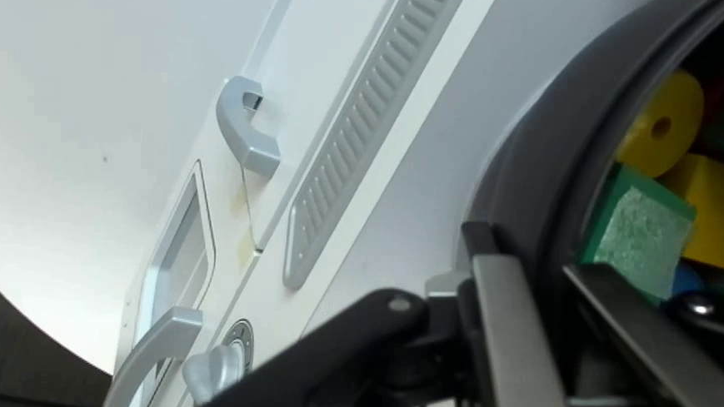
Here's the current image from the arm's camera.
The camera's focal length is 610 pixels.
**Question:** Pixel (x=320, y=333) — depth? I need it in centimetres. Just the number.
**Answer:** 10.9

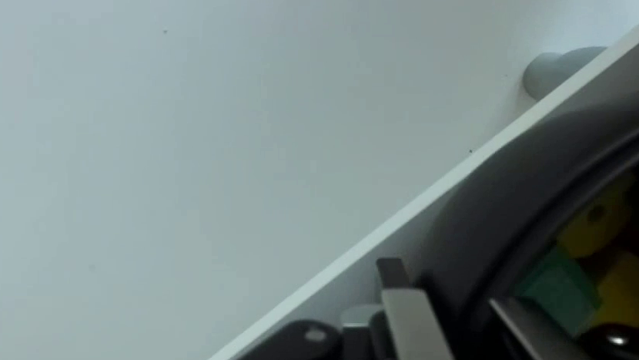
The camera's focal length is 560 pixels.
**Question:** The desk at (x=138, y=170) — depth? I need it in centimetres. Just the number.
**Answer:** 26.3

